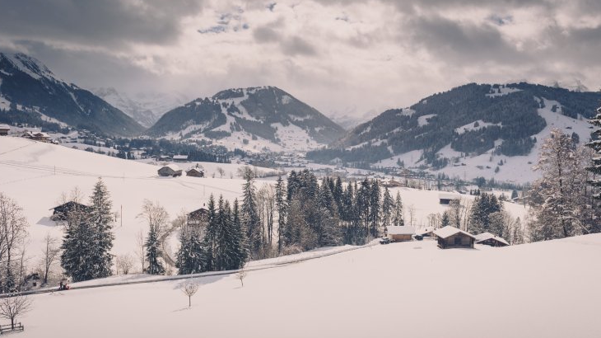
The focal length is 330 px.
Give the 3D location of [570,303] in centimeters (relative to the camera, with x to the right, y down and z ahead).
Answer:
(1518, 758, 1852)

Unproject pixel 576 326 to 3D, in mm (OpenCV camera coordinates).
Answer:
(13274, 7581, 15793)

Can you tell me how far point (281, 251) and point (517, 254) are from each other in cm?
5343

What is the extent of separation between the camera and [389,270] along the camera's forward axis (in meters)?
39.9

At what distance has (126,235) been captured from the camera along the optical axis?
72868 millimetres

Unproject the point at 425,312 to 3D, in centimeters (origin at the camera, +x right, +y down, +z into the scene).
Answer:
(826, 947, 2190)

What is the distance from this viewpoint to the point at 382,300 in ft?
87.1

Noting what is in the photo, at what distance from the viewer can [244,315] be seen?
28294 mm

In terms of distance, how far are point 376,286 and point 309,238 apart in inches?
1837

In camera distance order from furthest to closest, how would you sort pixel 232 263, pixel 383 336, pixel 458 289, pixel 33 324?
pixel 232 263
pixel 33 324
pixel 458 289
pixel 383 336

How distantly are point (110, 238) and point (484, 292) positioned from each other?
2148 inches

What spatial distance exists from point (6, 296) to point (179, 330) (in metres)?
25.7

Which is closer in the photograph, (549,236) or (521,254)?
(521,254)

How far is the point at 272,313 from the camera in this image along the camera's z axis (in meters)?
27.6

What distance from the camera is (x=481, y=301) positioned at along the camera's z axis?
860 inches

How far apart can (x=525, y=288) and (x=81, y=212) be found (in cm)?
6025

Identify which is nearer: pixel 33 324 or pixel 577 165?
pixel 33 324

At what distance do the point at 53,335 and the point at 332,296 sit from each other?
77.0 ft

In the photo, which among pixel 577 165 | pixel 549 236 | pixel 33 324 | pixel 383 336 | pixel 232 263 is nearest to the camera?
pixel 383 336

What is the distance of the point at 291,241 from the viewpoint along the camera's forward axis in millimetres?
78900

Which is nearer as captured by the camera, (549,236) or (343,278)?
(343,278)

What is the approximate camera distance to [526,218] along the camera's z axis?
6089 centimetres

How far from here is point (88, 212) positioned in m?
56.6
